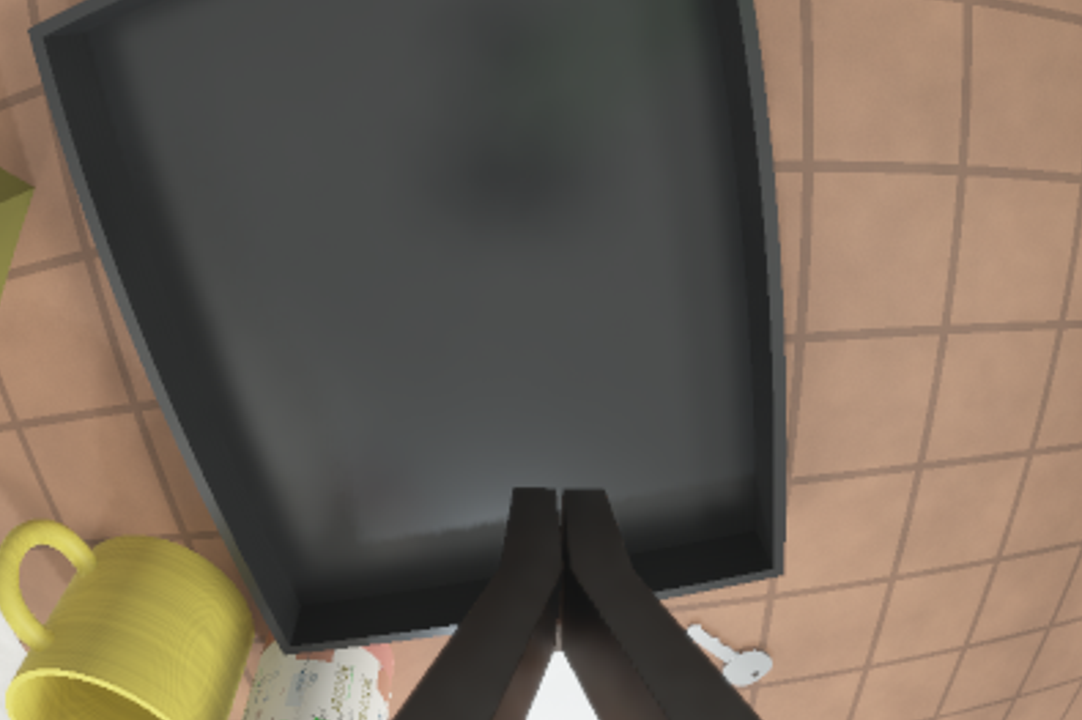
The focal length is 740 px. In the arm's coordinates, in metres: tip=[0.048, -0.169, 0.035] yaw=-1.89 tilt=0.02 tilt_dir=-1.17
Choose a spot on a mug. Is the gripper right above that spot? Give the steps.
Mug: pixel (132, 644)
Where the gripper would land: (529, 293)
Gap right in the picture ≈ -0.138 m
Gap up in the picture ≈ -0.108 m
Picture right, in the arm's axes = (cos(yaw), sin(yaw)) = (cos(-1.89), sin(-1.89)) = (-0.314, -0.949)
Picture up, in the arm's axes = (-sin(yaw), cos(yaw)) = (0.949, -0.314)
Move = gap right × picture right + gap up × picture up = -0.138 × (-0.314, -0.949) + (-0.108) × (0.949, -0.314) = (-0.059, 0.165) m
New position = tip + move = (0.048, -0.169) + (-0.059, 0.165) = (-0.011, -0.004) m
Distance to move = √((-0.059)² + 0.165²) = 0.175 m
Lined up (within 0.02 m)? 0.175 ≥ 0.02, so no
